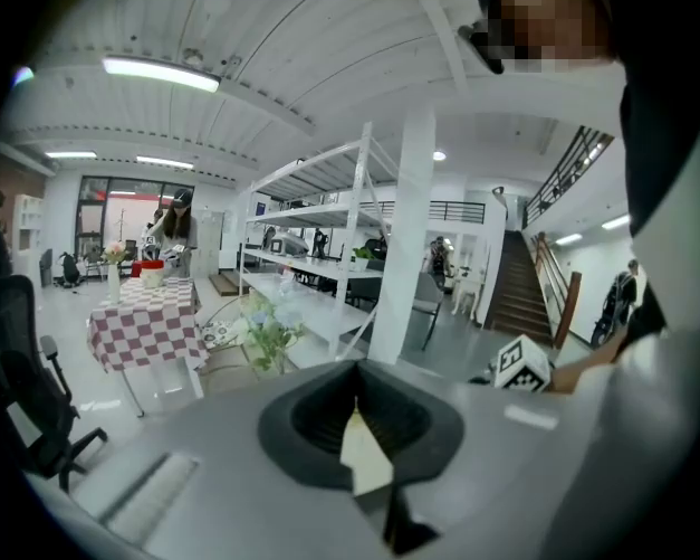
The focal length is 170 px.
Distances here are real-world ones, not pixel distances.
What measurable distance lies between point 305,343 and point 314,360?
0.956 feet

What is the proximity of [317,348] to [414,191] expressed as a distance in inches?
65.87

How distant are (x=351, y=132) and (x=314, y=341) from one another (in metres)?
2.485

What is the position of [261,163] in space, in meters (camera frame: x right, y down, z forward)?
(-1.914, -2.510, 2.961)

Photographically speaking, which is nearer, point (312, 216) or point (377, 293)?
point (312, 216)

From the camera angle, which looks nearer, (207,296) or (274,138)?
(274,138)

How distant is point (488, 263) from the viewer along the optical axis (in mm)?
2588

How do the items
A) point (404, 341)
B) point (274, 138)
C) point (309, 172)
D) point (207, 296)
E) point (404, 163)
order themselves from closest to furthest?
point (404, 163) < point (309, 172) < point (404, 341) < point (274, 138) < point (207, 296)

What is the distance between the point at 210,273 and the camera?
12.800 feet

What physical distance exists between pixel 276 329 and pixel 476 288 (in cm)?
354.3

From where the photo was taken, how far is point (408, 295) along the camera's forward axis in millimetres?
1313

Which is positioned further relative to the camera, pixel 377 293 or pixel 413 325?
pixel 413 325

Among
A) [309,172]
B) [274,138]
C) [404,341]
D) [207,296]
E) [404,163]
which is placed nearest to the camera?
[404,163]

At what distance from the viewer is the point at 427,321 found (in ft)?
8.081

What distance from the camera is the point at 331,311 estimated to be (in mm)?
1518

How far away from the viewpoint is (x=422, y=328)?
218.7cm

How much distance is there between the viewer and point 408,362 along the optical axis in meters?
1.385

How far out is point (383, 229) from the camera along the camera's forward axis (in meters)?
1.235

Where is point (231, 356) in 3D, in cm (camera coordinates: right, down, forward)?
(-120.2, 77.7, 142.7)

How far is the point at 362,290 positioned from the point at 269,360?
1.426m

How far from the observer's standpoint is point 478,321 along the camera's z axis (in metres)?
2.434

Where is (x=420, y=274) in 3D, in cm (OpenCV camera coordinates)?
(63.3, -4.9, 144.7)

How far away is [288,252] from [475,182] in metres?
7.484
